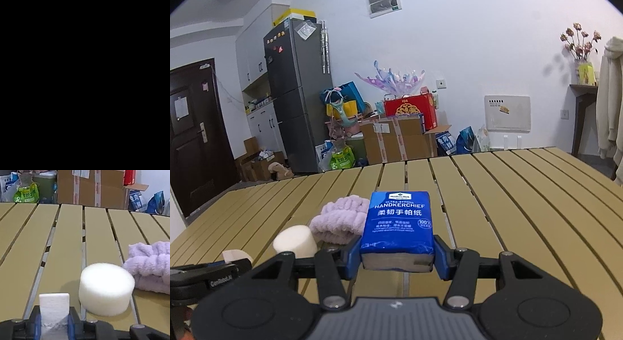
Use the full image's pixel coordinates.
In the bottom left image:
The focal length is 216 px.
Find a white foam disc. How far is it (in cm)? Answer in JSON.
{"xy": [106, 288], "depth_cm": 21.0}
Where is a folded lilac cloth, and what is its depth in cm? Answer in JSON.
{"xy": [163, 267], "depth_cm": 22.1}
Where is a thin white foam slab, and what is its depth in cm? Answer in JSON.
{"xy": [54, 307], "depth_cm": 13.1}
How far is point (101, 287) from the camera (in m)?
0.21
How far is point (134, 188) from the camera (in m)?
1.42
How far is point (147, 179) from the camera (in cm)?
177.9
